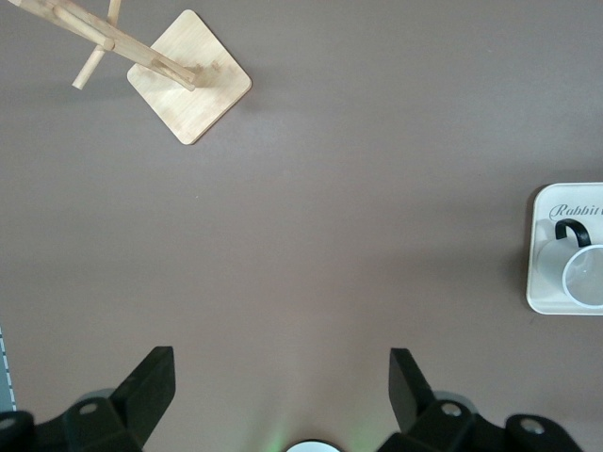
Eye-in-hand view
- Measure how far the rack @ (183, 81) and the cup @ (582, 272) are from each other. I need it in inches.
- Roughly 27.7 inches.
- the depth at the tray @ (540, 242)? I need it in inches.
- Roughly 23.6 inches.
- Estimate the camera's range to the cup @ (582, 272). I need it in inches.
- Roughly 23.7 inches.
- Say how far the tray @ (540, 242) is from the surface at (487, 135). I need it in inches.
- Roughly 7.8 inches.
